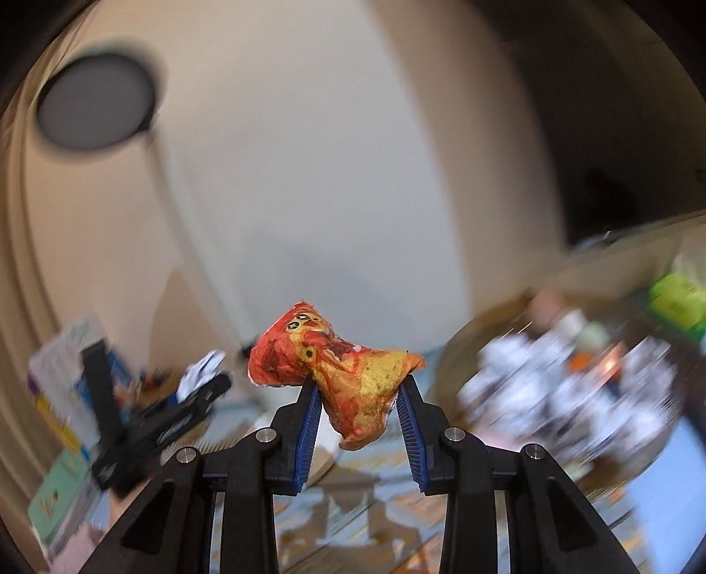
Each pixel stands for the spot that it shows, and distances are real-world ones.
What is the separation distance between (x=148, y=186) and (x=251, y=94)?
217 millimetres

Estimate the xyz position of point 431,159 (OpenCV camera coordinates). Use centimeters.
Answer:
(9.1, -16.8, 27.6)

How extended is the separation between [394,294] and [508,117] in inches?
11.35

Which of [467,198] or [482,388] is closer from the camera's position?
[482,388]

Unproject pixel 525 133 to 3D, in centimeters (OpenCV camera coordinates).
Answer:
(21.8, -21.5, 24.1)

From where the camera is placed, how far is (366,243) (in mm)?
330

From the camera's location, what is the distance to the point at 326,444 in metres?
0.290

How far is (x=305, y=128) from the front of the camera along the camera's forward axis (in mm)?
269

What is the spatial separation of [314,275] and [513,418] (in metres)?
0.284

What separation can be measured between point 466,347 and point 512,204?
0.194 meters

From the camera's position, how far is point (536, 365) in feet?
0.771

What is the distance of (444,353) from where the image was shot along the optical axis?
11.34 inches

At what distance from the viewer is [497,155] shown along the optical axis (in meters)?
0.263

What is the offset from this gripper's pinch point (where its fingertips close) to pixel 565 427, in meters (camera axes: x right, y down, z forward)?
(0.157, 0.057, 0.009)

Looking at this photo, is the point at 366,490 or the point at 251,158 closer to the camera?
the point at 366,490

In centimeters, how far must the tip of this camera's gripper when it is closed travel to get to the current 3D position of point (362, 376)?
2.6

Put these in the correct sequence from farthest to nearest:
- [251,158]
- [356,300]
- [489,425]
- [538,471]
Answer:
1. [356,300]
2. [251,158]
3. [489,425]
4. [538,471]

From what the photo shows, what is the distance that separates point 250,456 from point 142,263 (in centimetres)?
46.7

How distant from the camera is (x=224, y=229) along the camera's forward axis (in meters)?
0.330

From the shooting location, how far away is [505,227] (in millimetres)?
302

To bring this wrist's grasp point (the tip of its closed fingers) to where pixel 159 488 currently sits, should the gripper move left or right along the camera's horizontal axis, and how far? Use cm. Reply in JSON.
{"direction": "left", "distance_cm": 5.5}

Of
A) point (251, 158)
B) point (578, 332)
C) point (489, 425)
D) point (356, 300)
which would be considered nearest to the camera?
point (489, 425)

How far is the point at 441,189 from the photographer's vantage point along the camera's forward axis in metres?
0.291

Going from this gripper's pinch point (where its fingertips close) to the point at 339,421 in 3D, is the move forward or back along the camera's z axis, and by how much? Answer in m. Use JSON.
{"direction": "back", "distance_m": 0.026}

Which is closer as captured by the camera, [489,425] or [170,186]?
[489,425]

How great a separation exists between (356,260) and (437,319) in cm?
14.1

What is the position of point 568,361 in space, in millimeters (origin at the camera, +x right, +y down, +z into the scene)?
(228, 64, 215)
